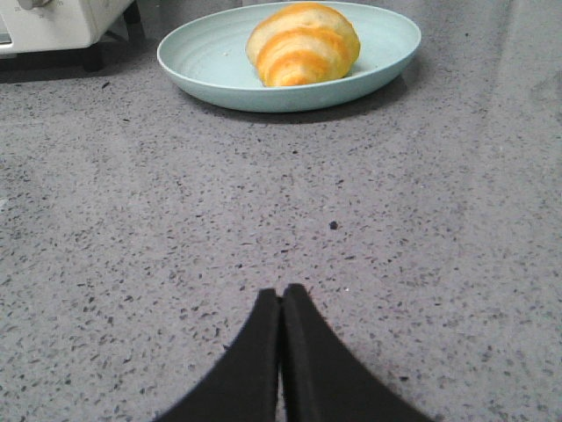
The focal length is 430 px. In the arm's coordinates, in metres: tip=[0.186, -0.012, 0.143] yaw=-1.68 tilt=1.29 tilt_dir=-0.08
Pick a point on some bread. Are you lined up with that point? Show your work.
Bread: pixel (303, 42)
Spot straight below the gripper: (298, 391)
Offset right in the image: about 0.017 m
Offset up in the image: about 0.220 m
Image right, in the arm's axes = (cos(yaw), sin(yaw)) = (cos(-1.68), sin(-1.68)) = (-0.109, -0.994)
Image up, in the arm's axes = (-sin(yaw), cos(yaw)) = (0.994, -0.109)
Move = offset right * image right + offset up * image up = 0.017 * (-0.109, -0.994) + 0.220 * (0.994, -0.109) = (0.217, -0.041) m
Target = tip + move = (0.186, -0.012) + (0.217, -0.041) = (0.403, -0.053) m
Length of the move = sqrt(0.217^2 + (-0.041)^2) = 0.221 m
Lined up (within 0.02 m)? 0.221 >= 0.02, so no
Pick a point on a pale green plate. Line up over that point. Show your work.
Pale green plate: pixel (212, 71)
Spot straight below the gripper: (298, 391)
Offset right in the image: about -0.058 m
Offset up in the image: about 0.273 m
Image right, in the arm's axes = (cos(yaw), sin(yaw)) = (cos(-1.68), sin(-1.68)) = (-0.109, -0.994)
Image up, in the arm's axes = (-sin(yaw), cos(yaw)) = (0.994, -0.109)
Move = offset right * image right + offset up * image up = -0.058 * (-0.109, -0.994) + 0.273 * (0.994, -0.109) = (0.278, 0.028) m
Target = tip + move = (0.186, -0.012) + (0.278, 0.028) = (0.464, 0.016) m
Length of the move = sqrt(0.278^2 + 0.028^2) = 0.279 m
Lined up already (within 0.02 m)? 0.279 >= 0.02, so no
